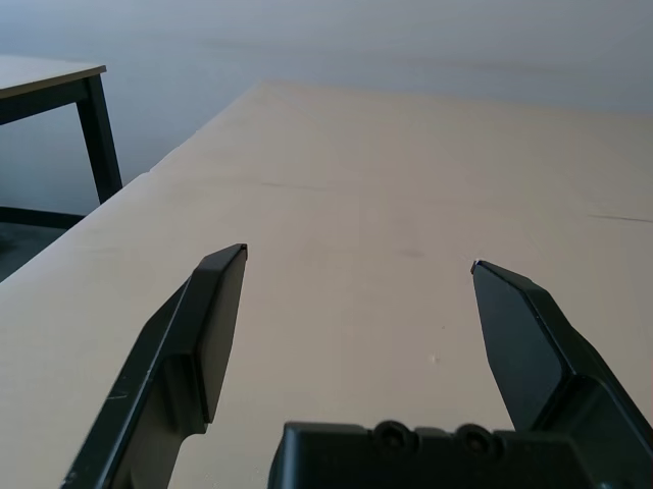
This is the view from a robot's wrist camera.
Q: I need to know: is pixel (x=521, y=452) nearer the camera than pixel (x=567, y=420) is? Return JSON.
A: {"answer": true}
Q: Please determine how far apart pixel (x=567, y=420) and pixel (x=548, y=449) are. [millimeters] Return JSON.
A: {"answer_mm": 30}
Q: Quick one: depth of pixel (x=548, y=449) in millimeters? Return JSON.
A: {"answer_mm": 59}
